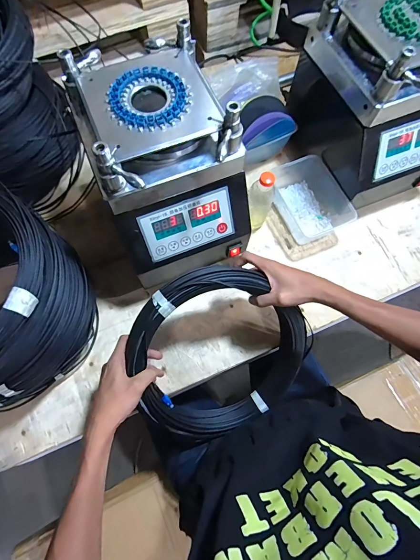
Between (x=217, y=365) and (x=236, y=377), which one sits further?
(x=236, y=377)

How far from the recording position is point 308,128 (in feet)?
2.353

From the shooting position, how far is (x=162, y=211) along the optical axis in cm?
46.8

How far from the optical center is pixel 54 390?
54.2 cm

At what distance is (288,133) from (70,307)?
1.899 ft

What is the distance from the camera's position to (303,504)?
0.868ft

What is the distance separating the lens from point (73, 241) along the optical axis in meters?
0.660

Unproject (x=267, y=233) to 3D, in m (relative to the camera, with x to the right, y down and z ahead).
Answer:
(0.125, -0.101, 0.668)

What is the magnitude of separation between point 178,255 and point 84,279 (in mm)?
165

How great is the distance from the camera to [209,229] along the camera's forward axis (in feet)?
1.689

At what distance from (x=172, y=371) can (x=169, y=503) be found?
0.284 metres

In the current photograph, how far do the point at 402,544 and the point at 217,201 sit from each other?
0.439m

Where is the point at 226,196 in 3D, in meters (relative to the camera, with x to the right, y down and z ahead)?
(0.026, -0.135, 0.492)

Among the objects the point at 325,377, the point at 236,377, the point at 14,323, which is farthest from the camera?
the point at 236,377

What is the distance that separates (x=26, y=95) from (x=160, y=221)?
363 mm

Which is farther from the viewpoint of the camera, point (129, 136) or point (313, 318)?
point (313, 318)

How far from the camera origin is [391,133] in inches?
21.37

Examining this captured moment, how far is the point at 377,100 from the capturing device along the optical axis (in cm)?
48.3

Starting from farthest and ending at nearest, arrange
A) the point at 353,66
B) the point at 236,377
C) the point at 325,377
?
the point at 236,377 > the point at 325,377 > the point at 353,66

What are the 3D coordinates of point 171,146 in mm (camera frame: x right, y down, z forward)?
(-53, -180, 412)

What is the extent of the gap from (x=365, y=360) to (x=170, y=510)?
97.2 cm

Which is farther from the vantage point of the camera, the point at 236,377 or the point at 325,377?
the point at 236,377

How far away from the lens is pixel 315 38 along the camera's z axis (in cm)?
54.6
